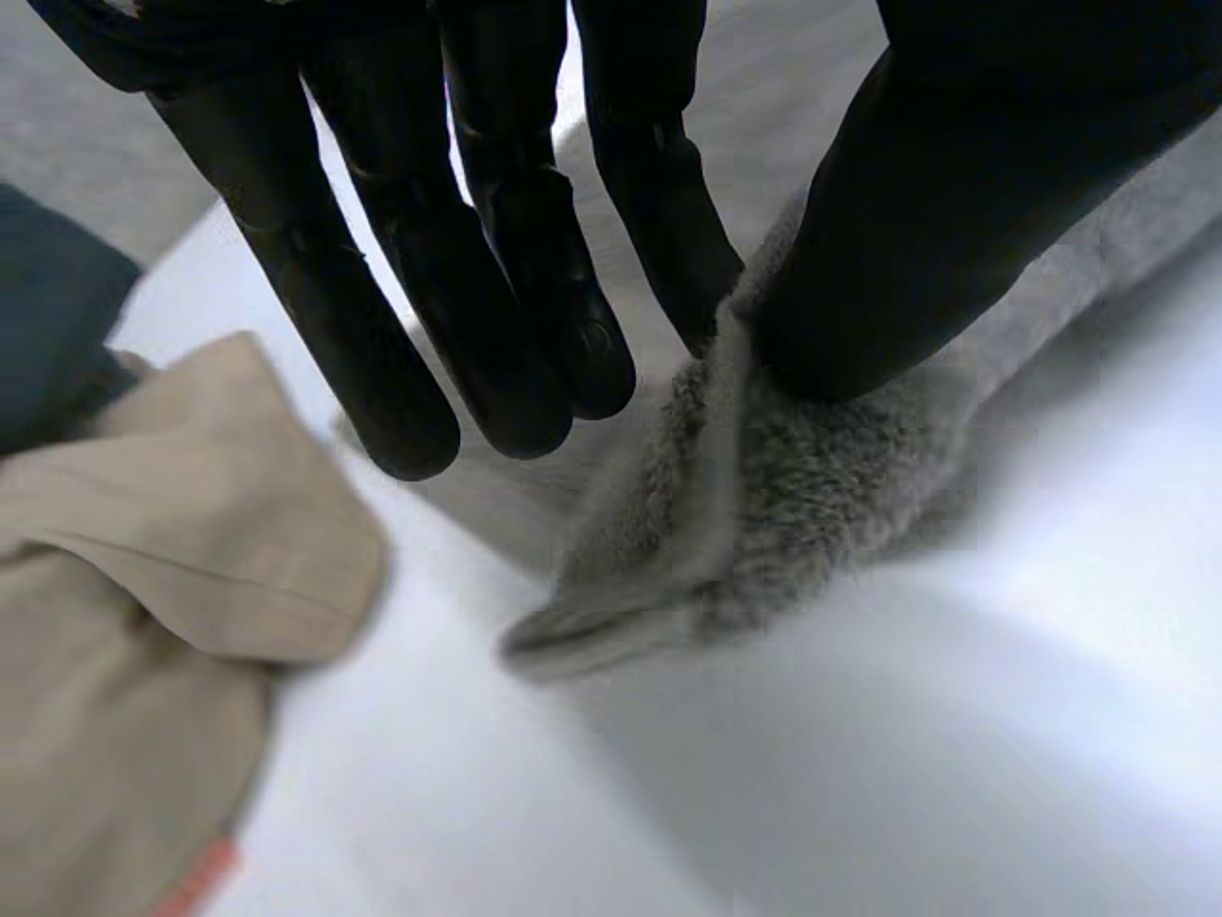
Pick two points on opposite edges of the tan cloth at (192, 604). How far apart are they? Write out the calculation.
Physical size: about 16.0 cm
Edges: (192, 356), (192, 864)
Apparent size = 864 - 356 = 508 px
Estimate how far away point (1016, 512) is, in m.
0.171
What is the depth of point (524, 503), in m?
0.247
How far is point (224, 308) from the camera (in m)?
0.473
